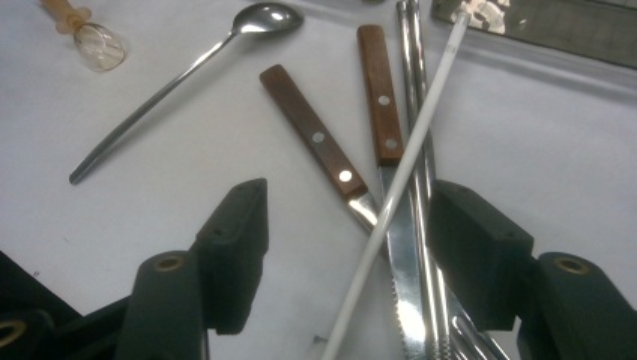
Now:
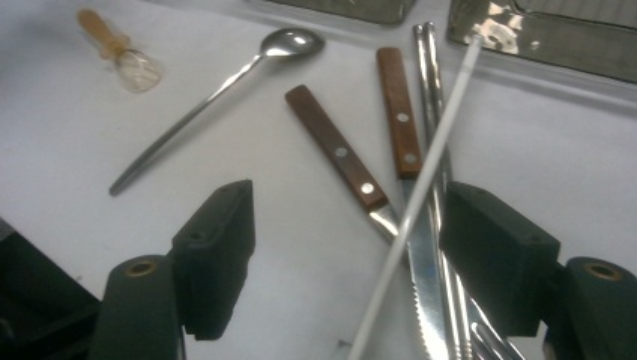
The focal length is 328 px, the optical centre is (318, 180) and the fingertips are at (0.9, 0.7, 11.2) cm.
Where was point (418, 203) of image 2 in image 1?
[398, 191]
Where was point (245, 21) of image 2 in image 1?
out of view
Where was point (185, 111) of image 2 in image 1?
[153, 92]
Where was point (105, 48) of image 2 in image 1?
[63, 22]
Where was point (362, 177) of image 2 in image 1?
[340, 164]
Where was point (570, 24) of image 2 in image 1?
[559, 2]
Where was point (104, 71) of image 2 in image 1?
[63, 47]
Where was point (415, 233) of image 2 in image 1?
[395, 223]
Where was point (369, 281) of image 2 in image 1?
[346, 273]
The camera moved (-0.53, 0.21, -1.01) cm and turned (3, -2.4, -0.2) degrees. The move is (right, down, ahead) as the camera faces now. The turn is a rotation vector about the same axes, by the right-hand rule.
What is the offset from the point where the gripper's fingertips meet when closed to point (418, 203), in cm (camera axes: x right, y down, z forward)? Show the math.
In image 1: (398, 191)
Lens distortion: small
With the camera's turn undone = (398, 191) rotated by (-3, 2.4, 0.2) degrees = (413, 209)
Parallax in y = 209 - 203 = 6 px, too small to triangulate
Estimated depth ≈ 15.5 cm
Right of the camera = (x - centre x) * depth / focal length = (418 - 318) * 15.5 / 328 = 4.7 cm
Down from the camera = (y - centre y) * depth / focal length = (203 - 180) * 15.5 / 328 = 1.1 cm
From the fingertips = (right, down, depth) - fingertips = (4.7, 1.1, 15.5) - (0.9, 0.7, 11.2) = (3.8, 0.4, 4.3) cm
Is that point where the fingertips would close? no
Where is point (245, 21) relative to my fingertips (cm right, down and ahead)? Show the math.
In image 1: out of view, so can't triangulate
Estimated depth ≈ 27.0 cm
Right of the camera = (x - centre x) * depth / focal length = (245 - 318) * 27.0 / 328 = -6.0 cm
Down from the camera = (y - centre y) * depth / focal length = (21 - 180) * 27.0 / 328 = -13.1 cm
From the fingertips = (right, down, depth) - fingertips = (-6.0, -13.1, 27.0) - (0.9, 0.7, 11.2) = (-6.9, -13.8, 15.8) cm
Is that point where the fingertips would close? no
